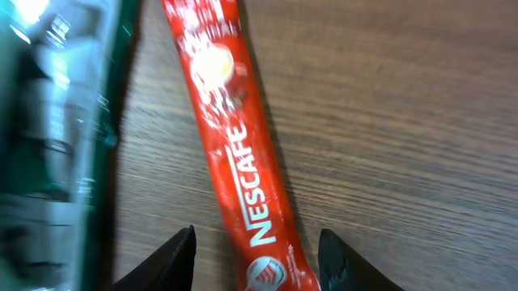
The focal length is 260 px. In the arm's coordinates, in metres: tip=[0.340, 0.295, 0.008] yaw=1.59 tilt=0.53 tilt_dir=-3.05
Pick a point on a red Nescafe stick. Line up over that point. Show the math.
Red Nescafe stick: pixel (235, 162)
Going straight down, the gripper lands at: (256, 237)
Offset right in the picture: about -0.007 m
Offset up in the picture: about 0.028 m
Picture right, in the arm's axes = (cos(yaw), sin(yaw)) = (cos(1.59), sin(1.59)) = (-0.019, 1.000)
Picture up, in the arm's axes = (-sin(yaw), cos(yaw)) = (-1.000, -0.019)
Move = offset right * picture right + offset up * picture up = -0.007 * (-0.019, 1.000) + 0.028 * (-1.000, -0.019) = (-0.028, -0.008) m
Goal = tip + move = (0.340, 0.295) + (-0.028, -0.008) = (0.312, 0.287) m
Length of the move = sqrt((-0.028)^2 + (-0.008)^2) = 0.029 m
Lined up to begin with (within 0.02 m)? 0.029 >= 0.02, so no
